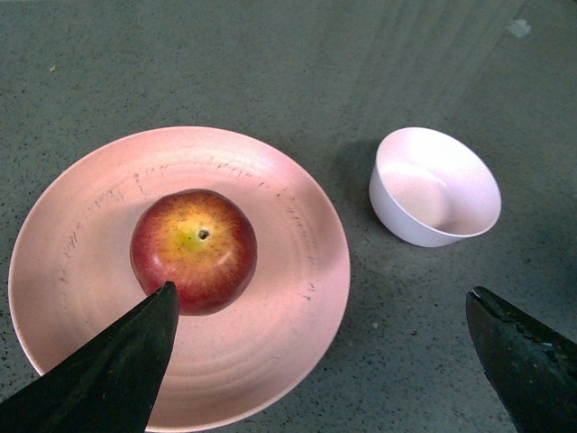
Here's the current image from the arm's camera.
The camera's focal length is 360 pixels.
Prompt: Compared to the apple, is the bowl at pixel column 434, row 193 more to the left or to the right in this photo?
a. left
b. right
Response: b

Prompt: Which 3D move takes the apple at pixel column 193, row 241 to the plate at pixel column 239, row 356, stated as camera left/right, up/down and forward/back distances?
a. right by 0.8 in / up by 3.1 in / forward by 1.5 in
b. right by 0.8 in / down by 3.1 in / forward by 1.5 in
c. left by 0.8 in / up by 3.1 in / forward by 1.5 in
d. left by 0.8 in / down by 3.1 in / forward by 1.5 in
Response: b

Prompt: Which way in the image, up or down, should the robot move the plate at pixel column 239, row 356 to put it at the bowl at pixel column 434, row 193?
a. up
b. down
Response: a

Prompt: Destination is the apple. Moving the bowl at pixel column 434, row 193 there: closer to the camera or farther from the camera?
a. closer
b. farther
Response: a

